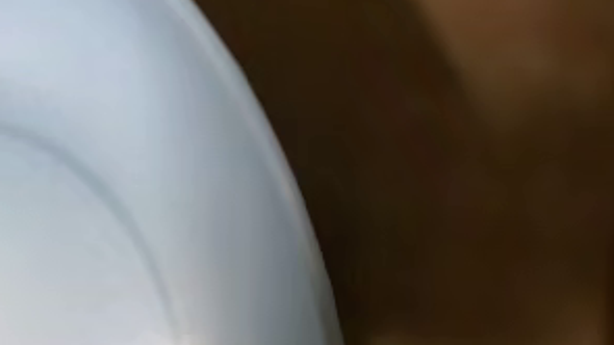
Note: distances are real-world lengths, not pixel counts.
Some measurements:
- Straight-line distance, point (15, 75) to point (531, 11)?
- ~11.2 cm
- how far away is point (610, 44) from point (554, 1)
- About 1.5 cm.
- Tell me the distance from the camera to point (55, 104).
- Roughly 14.8 cm.
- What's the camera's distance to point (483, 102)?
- Somewhere near 14.2 cm.
